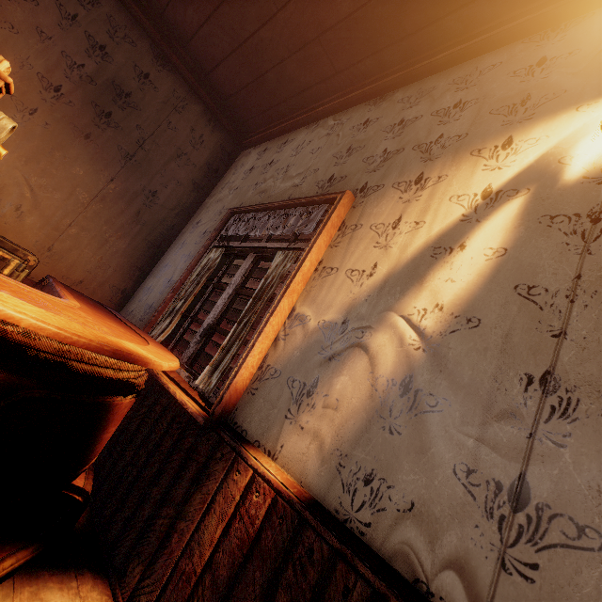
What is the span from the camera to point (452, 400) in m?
1.03

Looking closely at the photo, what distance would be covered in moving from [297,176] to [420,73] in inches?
48.6

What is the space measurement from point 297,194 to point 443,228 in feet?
4.72

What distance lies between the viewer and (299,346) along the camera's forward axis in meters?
1.59

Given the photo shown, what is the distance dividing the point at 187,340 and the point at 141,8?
14.7ft

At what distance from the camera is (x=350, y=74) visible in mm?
2857

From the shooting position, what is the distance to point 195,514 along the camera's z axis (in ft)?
4.41

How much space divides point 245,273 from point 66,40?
3032 millimetres

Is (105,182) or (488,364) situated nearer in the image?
(488,364)

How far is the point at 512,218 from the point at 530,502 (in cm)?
105

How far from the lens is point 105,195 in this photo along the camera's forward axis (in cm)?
335

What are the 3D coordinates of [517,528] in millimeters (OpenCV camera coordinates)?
(565, 591, 784)

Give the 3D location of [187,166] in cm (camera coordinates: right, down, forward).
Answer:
(-146, -174, 389)

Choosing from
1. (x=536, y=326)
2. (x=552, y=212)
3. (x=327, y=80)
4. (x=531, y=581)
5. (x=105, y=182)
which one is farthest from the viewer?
(x=105, y=182)

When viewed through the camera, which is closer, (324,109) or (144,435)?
(144,435)

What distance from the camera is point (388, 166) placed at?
6.63 feet

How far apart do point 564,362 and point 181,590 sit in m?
1.61

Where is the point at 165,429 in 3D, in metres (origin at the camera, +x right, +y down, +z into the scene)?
(-0.82, 0.77, 1.81)

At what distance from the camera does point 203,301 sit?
8.46 ft

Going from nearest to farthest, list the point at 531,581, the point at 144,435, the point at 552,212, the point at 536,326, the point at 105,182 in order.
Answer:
the point at 531,581 → the point at 536,326 → the point at 552,212 → the point at 144,435 → the point at 105,182

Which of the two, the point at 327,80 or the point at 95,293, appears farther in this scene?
the point at 95,293

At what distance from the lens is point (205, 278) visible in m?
2.65

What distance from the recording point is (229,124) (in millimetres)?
4066
